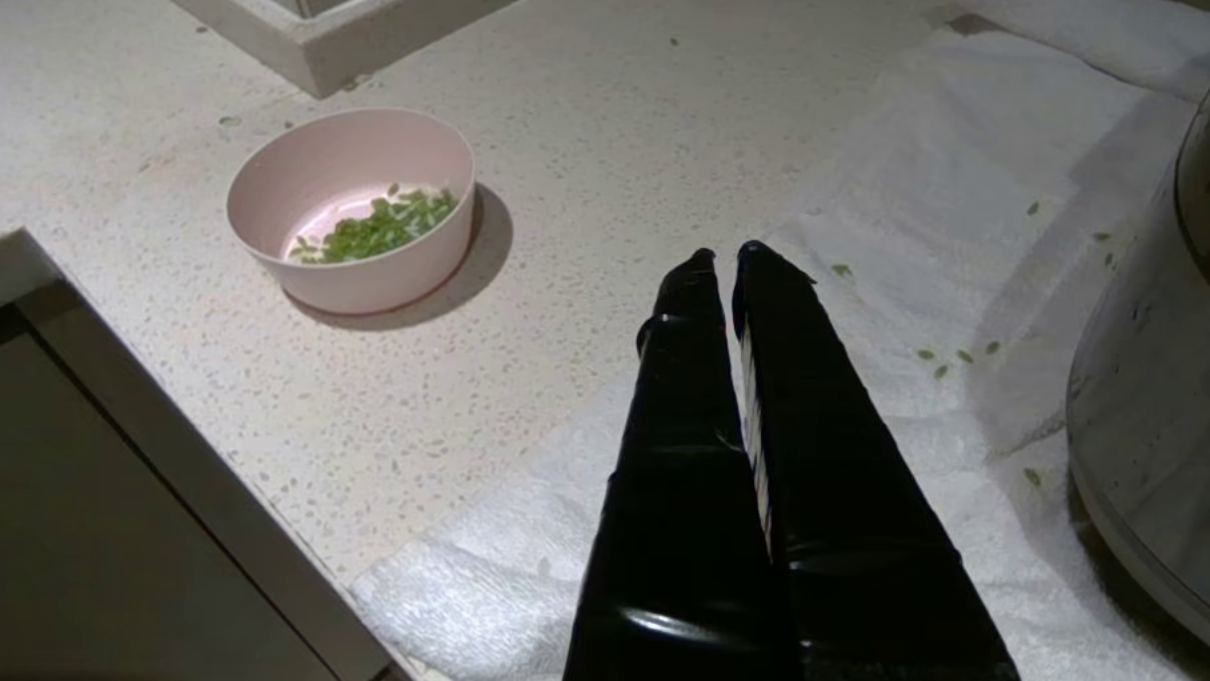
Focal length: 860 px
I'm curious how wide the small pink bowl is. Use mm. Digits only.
120

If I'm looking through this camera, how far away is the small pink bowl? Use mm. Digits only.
456

